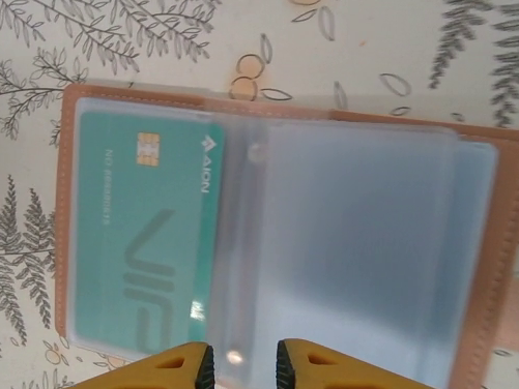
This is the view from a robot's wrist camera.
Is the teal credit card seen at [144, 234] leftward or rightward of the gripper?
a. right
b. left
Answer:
b.
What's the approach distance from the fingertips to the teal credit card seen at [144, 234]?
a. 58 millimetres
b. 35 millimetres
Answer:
a.
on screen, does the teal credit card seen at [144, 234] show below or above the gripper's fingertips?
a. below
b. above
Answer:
b.
